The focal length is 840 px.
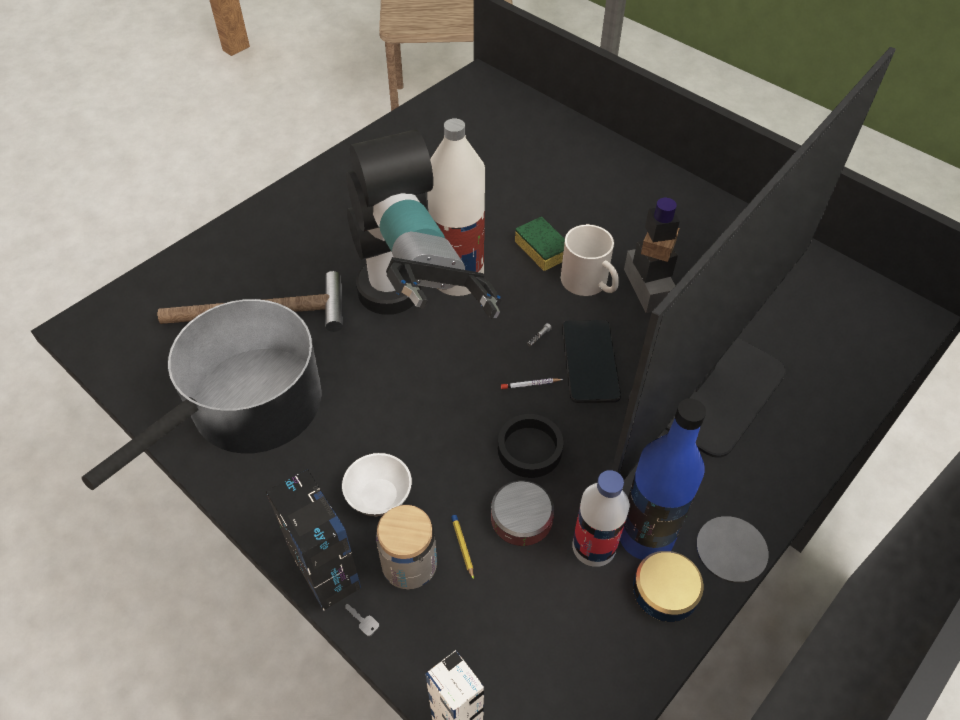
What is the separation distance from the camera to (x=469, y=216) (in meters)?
1.27

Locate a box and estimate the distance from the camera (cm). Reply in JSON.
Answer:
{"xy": [315, 538], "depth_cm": 94.6}

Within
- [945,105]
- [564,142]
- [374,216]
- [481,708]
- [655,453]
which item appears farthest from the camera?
[945,105]

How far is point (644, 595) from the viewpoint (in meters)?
1.05

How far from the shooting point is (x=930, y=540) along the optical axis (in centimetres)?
105.2

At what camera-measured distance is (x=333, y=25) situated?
3.53 meters

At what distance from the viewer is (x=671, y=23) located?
344.4cm

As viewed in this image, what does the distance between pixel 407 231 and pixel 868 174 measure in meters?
2.49

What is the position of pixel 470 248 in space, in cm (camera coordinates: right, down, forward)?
(-1.5, -17.6, 132.3)

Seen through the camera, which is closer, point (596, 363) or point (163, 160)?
point (596, 363)

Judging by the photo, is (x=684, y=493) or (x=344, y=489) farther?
(x=344, y=489)

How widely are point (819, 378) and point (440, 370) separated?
59.0 cm

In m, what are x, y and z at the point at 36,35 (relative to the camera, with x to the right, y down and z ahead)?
(-1.843, -1.349, 3.476)

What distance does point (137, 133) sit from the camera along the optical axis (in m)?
3.08

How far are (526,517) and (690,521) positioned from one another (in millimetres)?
231

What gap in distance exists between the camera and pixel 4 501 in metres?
2.16

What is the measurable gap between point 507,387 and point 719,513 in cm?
35.8

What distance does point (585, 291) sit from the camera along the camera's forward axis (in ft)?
4.58
